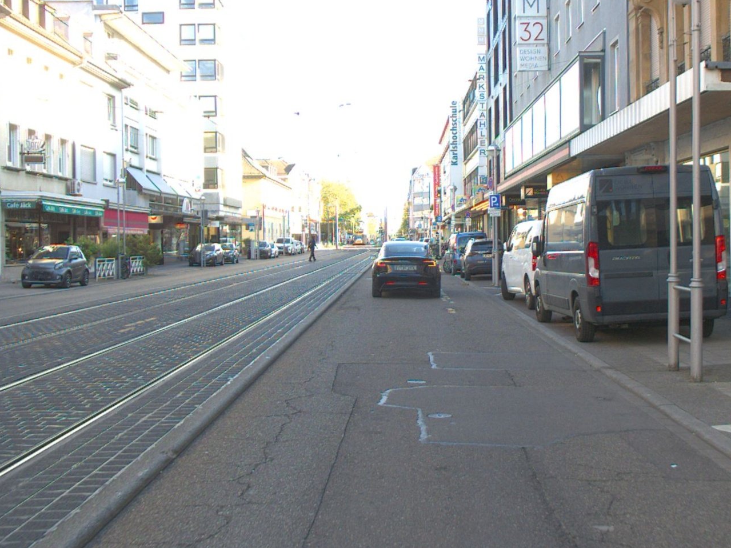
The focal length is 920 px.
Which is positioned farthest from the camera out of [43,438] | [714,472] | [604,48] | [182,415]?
[604,48]

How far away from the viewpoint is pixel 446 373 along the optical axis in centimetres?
1065

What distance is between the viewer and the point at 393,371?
1079 cm

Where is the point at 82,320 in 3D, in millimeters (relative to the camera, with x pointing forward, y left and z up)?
(17912, 5367, -827)

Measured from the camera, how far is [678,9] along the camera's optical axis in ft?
34.1

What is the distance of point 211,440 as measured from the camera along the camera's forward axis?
23.1ft

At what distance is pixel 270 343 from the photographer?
13.0m

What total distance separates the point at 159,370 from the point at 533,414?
4467 millimetres

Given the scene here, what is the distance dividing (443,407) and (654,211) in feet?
19.1

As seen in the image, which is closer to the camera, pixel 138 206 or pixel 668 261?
pixel 668 261

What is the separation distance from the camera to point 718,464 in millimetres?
6391

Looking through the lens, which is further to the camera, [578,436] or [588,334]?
[588,334]

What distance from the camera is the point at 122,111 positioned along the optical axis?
2200 inches

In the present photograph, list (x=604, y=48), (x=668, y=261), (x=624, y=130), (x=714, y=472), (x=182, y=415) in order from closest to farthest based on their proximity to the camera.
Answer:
(x=714, y=472)
(x=182, y=415)
(x=668, y=261)
(x=624, y=130)
(x=604, y=48)

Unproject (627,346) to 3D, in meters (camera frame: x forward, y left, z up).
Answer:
(12.65, -3.63, -0.96)

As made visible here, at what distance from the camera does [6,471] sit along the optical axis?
609cm

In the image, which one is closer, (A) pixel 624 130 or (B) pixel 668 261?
(B) pixel 668 261

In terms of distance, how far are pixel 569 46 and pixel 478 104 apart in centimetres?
3136

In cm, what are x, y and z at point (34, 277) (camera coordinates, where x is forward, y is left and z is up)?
(3472, 1216, -10)

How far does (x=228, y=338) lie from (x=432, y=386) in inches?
193

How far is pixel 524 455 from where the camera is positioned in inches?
261

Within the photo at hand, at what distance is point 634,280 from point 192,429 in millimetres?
7695

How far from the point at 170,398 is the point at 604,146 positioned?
1728 centimetres
